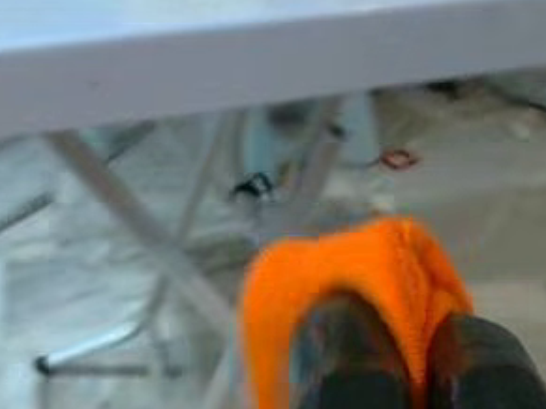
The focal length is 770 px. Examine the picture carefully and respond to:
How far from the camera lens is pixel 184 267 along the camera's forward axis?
2.222 feet

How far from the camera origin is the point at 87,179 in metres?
0.64

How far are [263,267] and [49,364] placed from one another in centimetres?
121.0

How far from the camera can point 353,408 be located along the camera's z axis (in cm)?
6.6

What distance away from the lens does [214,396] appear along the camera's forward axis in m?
0.78

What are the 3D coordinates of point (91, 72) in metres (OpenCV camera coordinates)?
(-0.081, -0.059, 0.365)

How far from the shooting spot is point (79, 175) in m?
0.64

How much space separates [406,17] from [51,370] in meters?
1.03

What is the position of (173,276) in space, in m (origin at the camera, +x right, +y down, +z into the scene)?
(-0.086, 0.066, 0.681)

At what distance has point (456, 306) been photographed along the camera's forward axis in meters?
0.09

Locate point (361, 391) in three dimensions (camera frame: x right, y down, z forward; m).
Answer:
(0.008, 0.017, 0.068)

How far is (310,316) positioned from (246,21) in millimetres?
300

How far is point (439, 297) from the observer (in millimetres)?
91

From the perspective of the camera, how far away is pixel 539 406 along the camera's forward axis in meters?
0.07

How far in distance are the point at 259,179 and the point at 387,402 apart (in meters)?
0.79

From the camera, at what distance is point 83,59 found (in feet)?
1.19
